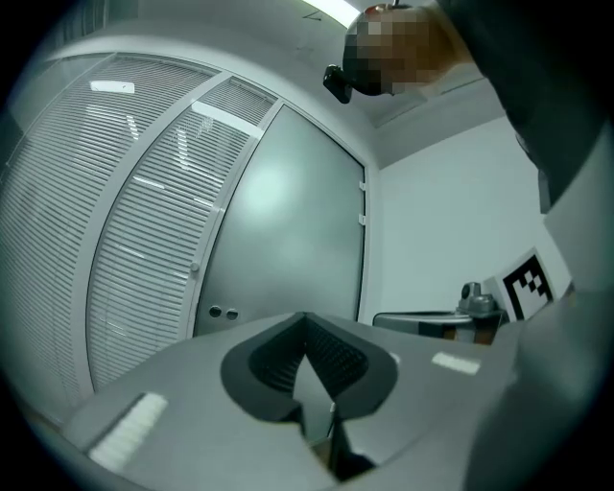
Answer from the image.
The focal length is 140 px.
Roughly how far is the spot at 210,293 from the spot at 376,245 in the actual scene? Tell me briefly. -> Best guess: 107.8 cm.
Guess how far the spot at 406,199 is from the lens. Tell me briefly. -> I'd say 98.6 cm.
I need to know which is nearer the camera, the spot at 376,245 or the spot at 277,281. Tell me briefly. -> the spot at 277,281
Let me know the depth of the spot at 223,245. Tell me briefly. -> Estimated at 50.8 cm.
